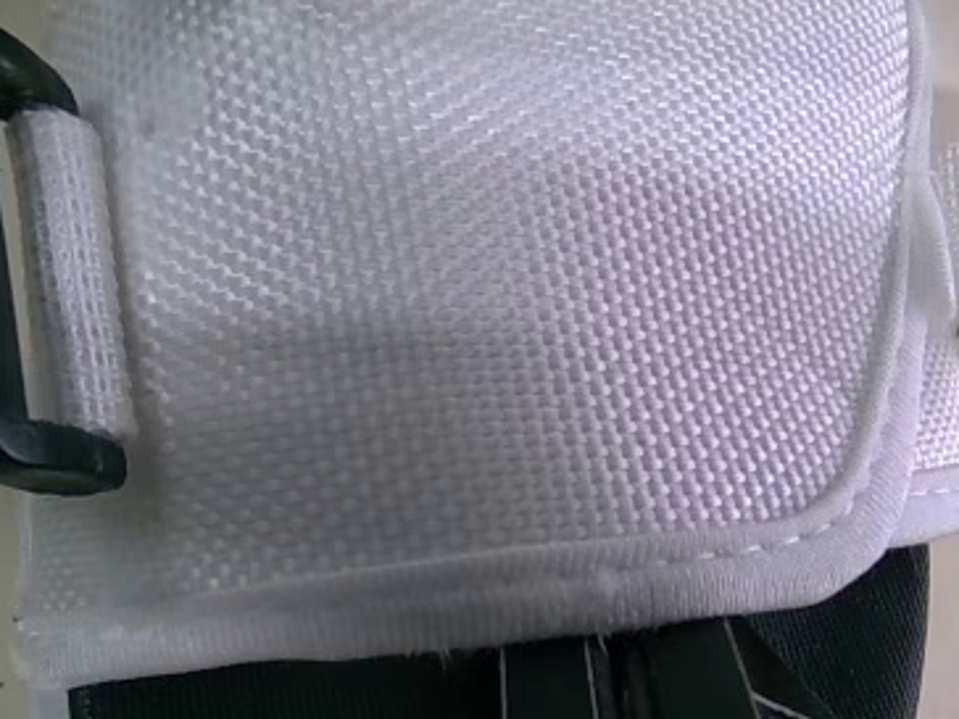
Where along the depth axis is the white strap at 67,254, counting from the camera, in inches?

Roughly 3.0 in.

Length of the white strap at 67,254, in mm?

Roughly 24 mm.

